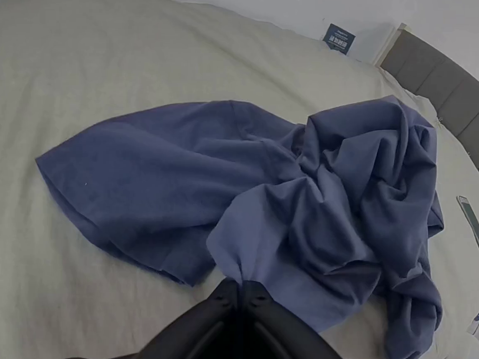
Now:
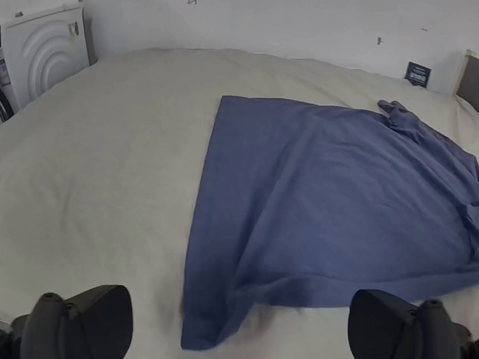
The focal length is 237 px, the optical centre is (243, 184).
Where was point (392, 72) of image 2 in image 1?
[309, 31]
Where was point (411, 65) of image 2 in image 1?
[333, 28]
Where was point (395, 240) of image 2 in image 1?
hidden
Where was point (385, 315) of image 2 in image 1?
on the gripper
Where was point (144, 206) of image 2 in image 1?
out of view
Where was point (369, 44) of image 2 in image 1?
out of view
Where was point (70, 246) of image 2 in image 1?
out of view
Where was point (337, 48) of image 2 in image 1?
out of view
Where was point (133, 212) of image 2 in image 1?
out of view
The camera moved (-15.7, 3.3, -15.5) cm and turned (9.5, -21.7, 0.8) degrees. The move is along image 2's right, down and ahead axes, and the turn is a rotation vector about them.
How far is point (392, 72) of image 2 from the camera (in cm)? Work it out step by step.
Same point in image 1: (309, 31)
Lens distortion: too large to triangulate
Depth by eye ≈ 107.4 cm
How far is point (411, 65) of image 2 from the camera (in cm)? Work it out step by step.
Same point in image 1: (333, 28)
Lens distortion: too large to triangulate
Depth by eye ≈ 102.6 cm
